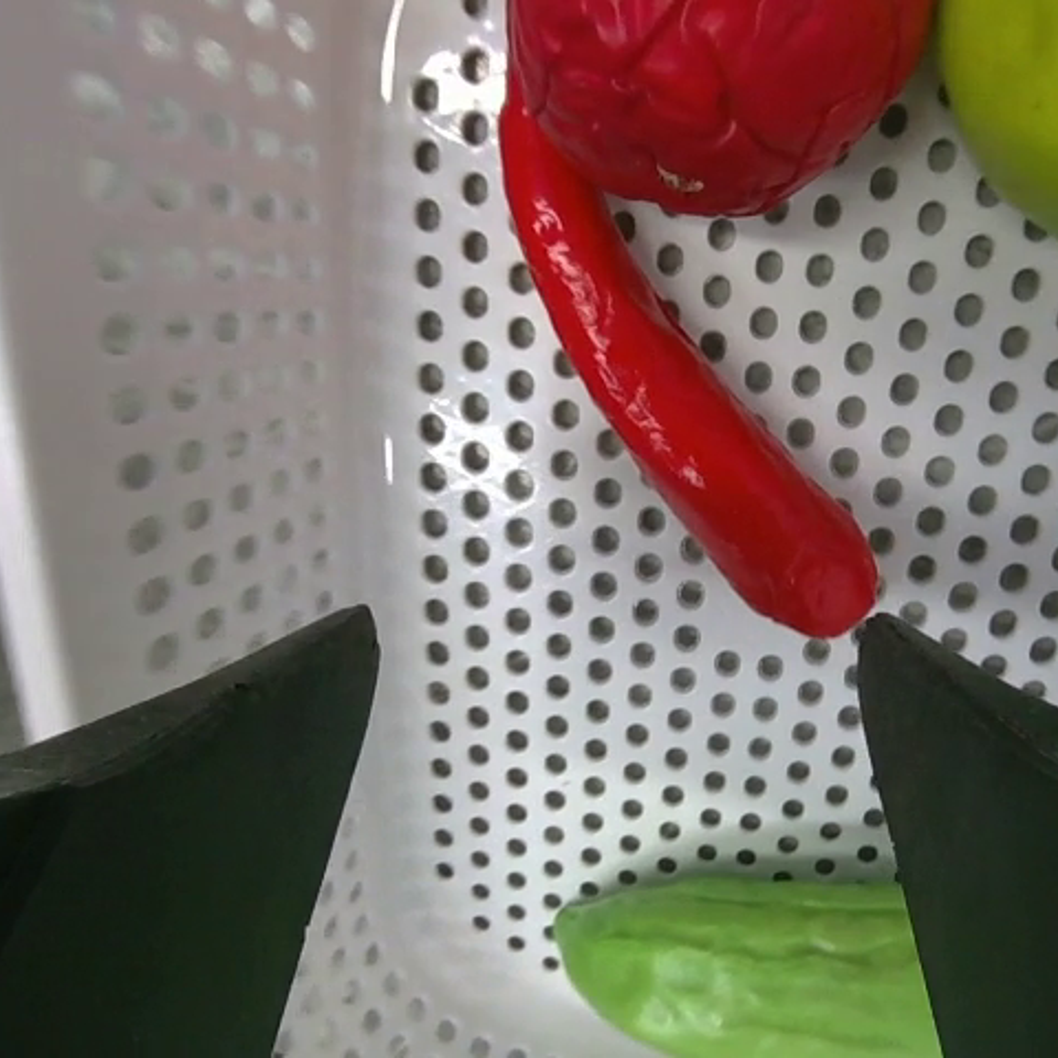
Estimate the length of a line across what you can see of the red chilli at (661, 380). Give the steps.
True size ≈ 11.4 cm
Edges: (500, 169), (850, 628)
Apparent size = sqrt((850 - 500)^2 + (628 - 169)^2) = 577 px
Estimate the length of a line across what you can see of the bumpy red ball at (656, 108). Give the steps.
True size ≈ 5.6 cm
Edges: (527, 108), (884, 108)
Apparent size = 884 - 527 = 357 px
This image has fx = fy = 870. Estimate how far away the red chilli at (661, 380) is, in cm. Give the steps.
Distance from the camera = focal length * true size / apparent size = 870 * 11.4 / 577 = 17.2 cm
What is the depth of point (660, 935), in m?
0.211
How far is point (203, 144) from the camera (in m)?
0.147
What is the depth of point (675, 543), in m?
0.208
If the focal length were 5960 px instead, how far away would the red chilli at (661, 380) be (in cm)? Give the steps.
Distance from the camera = focal length * true size / apparent size = 5960 * 11.4 / 577 = 117.8 cm
